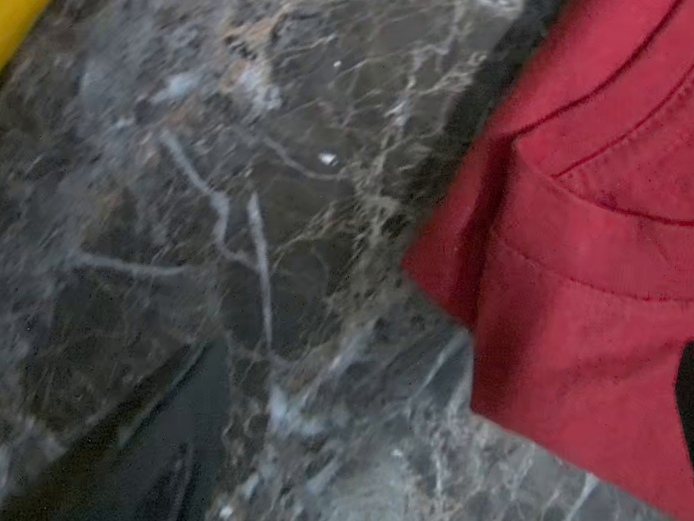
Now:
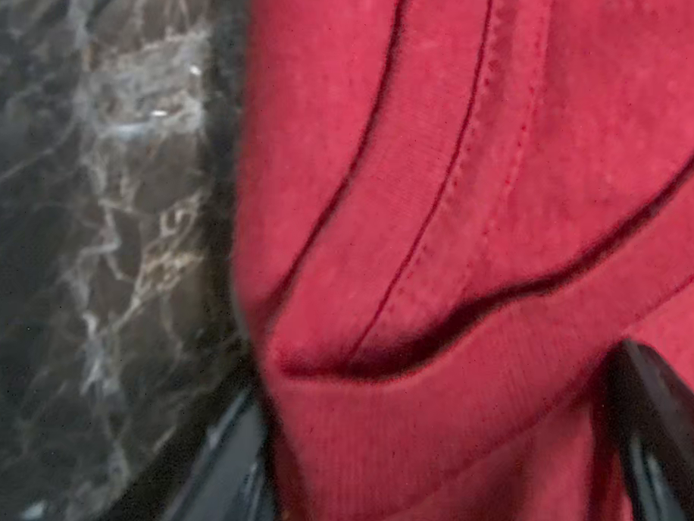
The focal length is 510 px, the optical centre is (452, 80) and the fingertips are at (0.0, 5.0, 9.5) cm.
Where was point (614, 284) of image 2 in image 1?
out of view
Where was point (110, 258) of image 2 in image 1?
[439, 57]
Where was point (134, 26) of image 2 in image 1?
out of view
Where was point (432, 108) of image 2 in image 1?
[645, 89]
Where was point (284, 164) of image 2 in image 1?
[562, 67]
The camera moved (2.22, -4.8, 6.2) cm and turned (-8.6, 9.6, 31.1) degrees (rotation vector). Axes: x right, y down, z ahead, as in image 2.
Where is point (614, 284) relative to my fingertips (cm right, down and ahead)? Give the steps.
In image 1: out of view, so can't triangulate
Depth ≈ 8.8 cm
Right of the camera ≈ 2.8 cm
Down from the camera ≈ 3.3 cm
Offset = (right, down, depth) - fingertips = (2.8, 3.3, 8.8) - (0.0, 5.0, 9.5) = (2.8, -1.7, -0.7) cm
Between the fingers? no
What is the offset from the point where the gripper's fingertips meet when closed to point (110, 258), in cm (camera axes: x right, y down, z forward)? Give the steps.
In image 1: (439, 57)
Lens distortion: small
Corrected for the turn = (439, 57) rotated by (8.6, -9.6, -31.1) degrees = (324, 15)
Parallax in y = 15 - 258 = -243 px
Pixels from centre = 15 - 80 = -65 px
Depth = (focal length * move down - pixels from centre * move ahead) / parallax = (510 * (-4.8) - (-65) * 6.2) / (-243) = (-2448 - (-403)) / (-243) = -2045 / (-243) = 8.4 cm
Right of the camera ≈ -5.7 cm
Down from the camera ≈ 2.8 cm
Offset = (right, down, depth) - fingertips = (-5.7, 2.8, 8.4) - (0.0, 5.0, 9.5) = (-5.7, -2.2, -1.1) cm
Between the fingers? no
